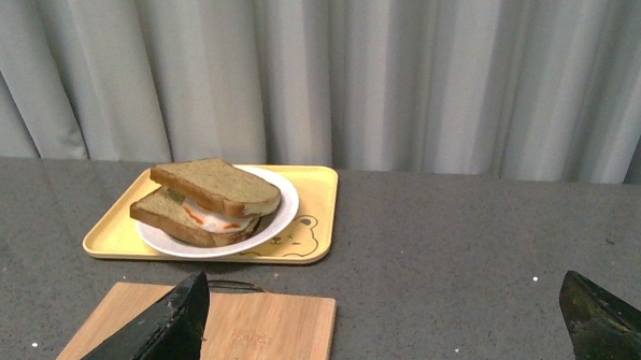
Query: How far in the gripper's pointing direction does the tray located at (302, 244) lie beyond the fingertips in inches?
Result: The tray located at (302, 244) is 14.1 in ahead.
Query: find the forward offset of the plate located at (271, 224) from the fingertips along the gripper's axis
Give it in inches.
Result: Estimated 14.3 in.
Query: lateral delta fingertips to the tray located at (302, 244)
Give it in inches.
Result: Probably 2.2 in left.
Query: Must the jaws be moved left so they line up with the plate located at (271, 224)?
Result: Yes.
